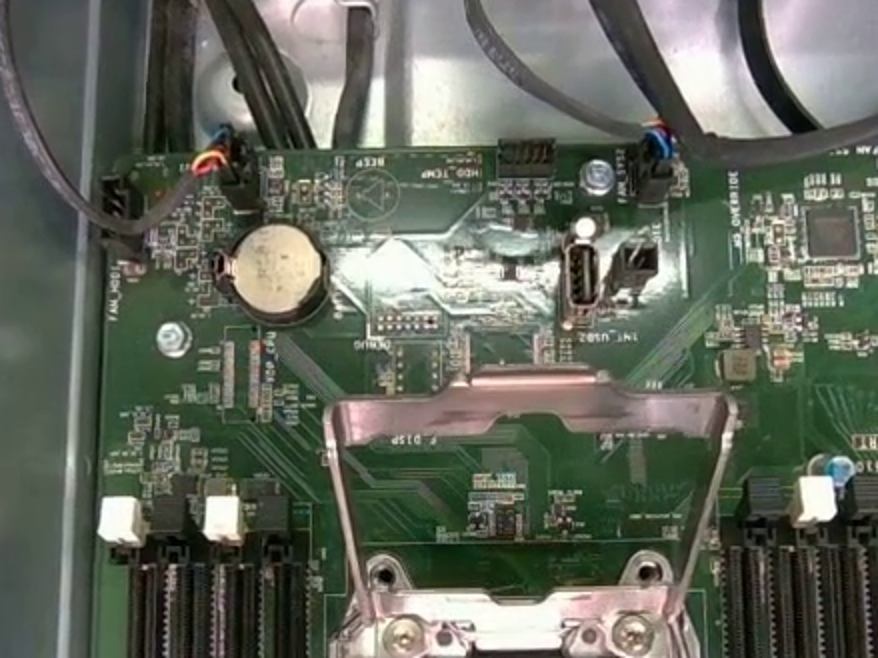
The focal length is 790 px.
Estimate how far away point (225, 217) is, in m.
0.178
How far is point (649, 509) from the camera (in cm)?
16.9
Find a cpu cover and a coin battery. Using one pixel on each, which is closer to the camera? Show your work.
Cpu cover: pixel (527, 397), depth: about 11.3 cm
Coin battery: pixel (277, 267), depth: about 17.0 cm
Depths: 11.3 < 17.0
Answer: cpu cover
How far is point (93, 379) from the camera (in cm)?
17.3
